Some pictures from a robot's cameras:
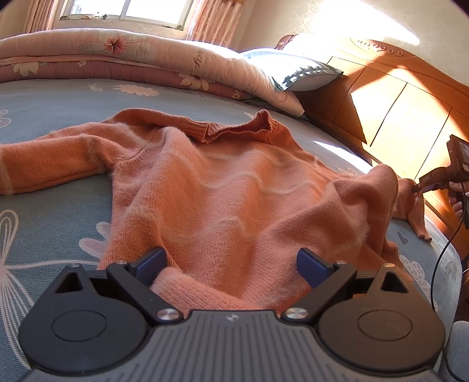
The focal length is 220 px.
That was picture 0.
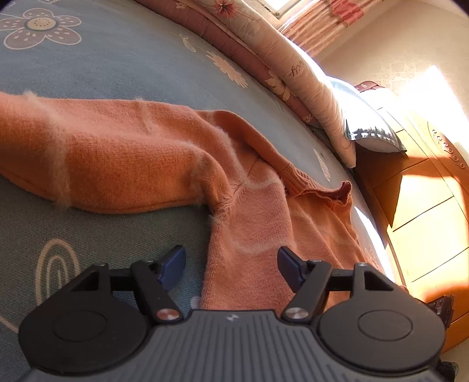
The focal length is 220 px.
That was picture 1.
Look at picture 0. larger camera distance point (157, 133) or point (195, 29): Point (195, 29)
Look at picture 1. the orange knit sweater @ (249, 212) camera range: 22.3 centimeters
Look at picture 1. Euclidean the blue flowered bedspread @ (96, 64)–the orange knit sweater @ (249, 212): 24.8 centimeters
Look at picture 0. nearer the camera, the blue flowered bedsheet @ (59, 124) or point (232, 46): The blue flowered bedsheet @ (59, 124)
